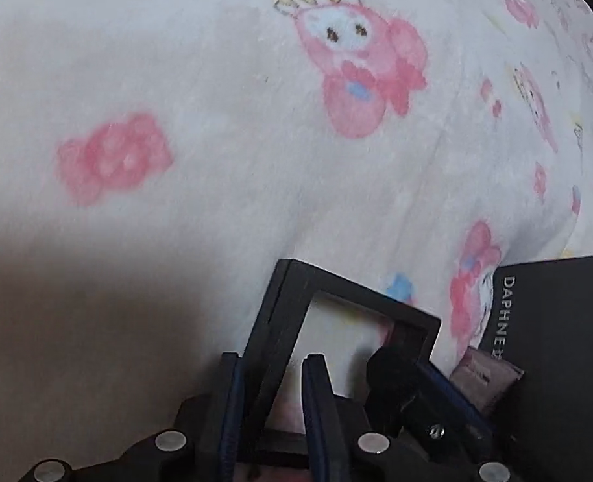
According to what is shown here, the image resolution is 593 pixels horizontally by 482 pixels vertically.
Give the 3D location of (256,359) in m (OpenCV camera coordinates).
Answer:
(-0.012, 0.036, 0.118)

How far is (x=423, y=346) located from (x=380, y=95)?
0.352ft

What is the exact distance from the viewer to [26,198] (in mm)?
81

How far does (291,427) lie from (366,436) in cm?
5.7

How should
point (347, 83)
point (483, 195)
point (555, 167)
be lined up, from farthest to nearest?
point (555, 167) → point (483, 195) → point (347, 83)

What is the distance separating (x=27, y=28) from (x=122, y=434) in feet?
0.382

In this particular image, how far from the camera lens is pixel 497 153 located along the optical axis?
8.37 inches

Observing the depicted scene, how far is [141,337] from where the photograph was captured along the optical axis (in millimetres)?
98

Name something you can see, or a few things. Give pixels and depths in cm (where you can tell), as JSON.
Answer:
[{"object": "brown sachet", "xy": [486, 378], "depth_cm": 19.3}, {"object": "pink cartoon-print blanket", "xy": [78, 70], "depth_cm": 9.1}, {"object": "black box marked DAPHNE", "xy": [577, 361], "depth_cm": 17.8}, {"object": "clear window", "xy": [340, 325]}]

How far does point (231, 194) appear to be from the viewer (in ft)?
0.398

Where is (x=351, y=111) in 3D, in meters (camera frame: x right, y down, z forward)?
(0.022, -0.052, 0.153)

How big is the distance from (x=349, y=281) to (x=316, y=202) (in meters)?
0.030

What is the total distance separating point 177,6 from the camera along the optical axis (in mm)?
114

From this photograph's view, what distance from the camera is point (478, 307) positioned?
0.689ft

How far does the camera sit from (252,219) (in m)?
0.124

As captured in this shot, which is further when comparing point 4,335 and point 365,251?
point 365,251

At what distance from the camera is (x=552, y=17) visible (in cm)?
48.4
